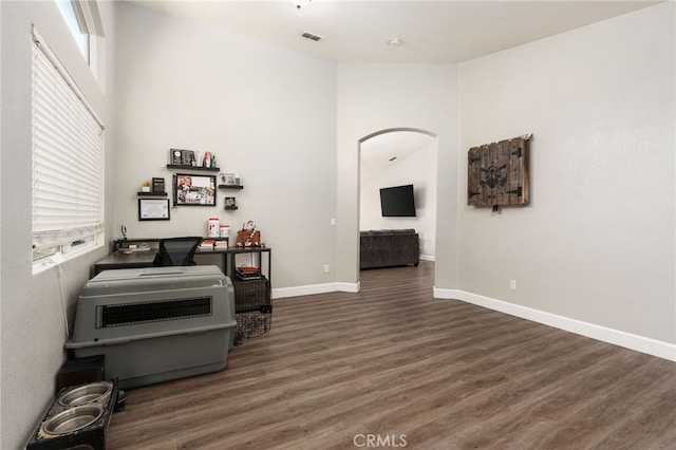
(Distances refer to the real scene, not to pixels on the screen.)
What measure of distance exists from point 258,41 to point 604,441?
522 cm

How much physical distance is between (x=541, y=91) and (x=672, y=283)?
230 centimetres

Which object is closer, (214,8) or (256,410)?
(256,410)

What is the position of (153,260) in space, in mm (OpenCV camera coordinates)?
(-1619, 311, 2996)

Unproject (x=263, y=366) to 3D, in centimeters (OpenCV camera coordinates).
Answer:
(-58, 110, 265)

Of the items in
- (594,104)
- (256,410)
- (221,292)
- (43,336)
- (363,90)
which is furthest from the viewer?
(363,90)

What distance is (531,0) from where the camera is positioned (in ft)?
10.8

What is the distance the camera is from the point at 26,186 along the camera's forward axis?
152 cm

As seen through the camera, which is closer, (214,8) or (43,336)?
(43,336)

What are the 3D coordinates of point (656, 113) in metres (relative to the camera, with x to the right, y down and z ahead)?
(2.80, -0.98, 3.00)

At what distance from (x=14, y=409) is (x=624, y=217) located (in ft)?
14.6

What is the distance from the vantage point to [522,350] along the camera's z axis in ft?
9.96

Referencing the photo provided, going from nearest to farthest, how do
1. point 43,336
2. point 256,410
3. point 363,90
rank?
point 43,336
point 256,410
point 363,90

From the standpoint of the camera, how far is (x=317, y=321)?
3.77 m

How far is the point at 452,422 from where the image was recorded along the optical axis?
6.39ft

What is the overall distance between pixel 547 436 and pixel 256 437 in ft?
5.11

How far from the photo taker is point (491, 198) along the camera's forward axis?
4.29m

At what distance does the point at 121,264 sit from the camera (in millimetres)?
2744

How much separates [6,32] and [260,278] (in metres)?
3.07

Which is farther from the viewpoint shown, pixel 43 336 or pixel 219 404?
pixel 219 404

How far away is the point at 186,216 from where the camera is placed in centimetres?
418

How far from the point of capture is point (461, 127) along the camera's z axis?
190 inches

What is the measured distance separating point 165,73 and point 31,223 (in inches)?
124
